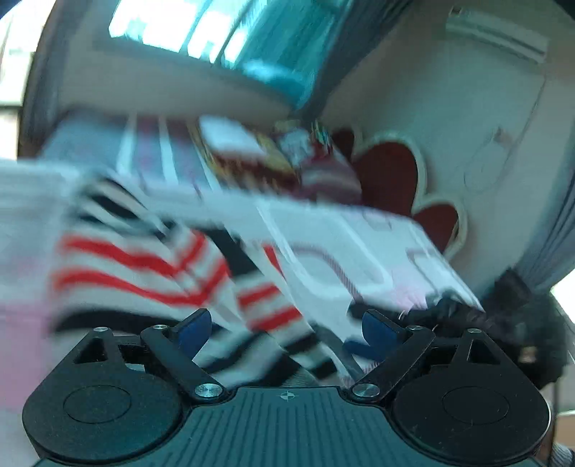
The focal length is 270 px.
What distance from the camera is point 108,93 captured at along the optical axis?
1.139 meters

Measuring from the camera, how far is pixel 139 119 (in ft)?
4.275

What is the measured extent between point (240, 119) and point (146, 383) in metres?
1.993

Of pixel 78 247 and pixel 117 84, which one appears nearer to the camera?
pixel 78 247

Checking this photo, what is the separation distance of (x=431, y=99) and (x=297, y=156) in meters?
1.103

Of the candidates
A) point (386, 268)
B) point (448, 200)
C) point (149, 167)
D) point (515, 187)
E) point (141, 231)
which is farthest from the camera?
point (448, 200)

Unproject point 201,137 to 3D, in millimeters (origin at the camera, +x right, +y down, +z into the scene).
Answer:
(-485, -613, 1329)

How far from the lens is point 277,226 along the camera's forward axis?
0.451 meters

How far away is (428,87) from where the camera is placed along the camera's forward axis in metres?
1.521

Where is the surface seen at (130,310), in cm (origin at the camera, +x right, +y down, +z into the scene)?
(-13.8, 5.3, 20.0)

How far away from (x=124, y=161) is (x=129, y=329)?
0.968 m

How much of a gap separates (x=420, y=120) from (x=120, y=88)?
2.017 meters

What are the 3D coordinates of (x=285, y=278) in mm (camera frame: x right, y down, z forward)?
(-6, 38, 348)

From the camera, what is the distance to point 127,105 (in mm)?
1267

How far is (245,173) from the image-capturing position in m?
1.264

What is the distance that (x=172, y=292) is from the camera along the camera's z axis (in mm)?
247

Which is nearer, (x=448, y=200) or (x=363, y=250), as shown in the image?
(x=363, y=250)

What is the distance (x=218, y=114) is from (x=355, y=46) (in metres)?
1.201

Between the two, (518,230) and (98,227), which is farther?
(518,230)

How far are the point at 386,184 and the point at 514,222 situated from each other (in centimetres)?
92.1

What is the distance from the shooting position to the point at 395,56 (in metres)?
1.698

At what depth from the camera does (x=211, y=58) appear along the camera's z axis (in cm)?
143.1

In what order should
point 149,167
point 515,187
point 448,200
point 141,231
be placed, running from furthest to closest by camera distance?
point 448,200 → point 515,187 → point 149,167 → point 141,231
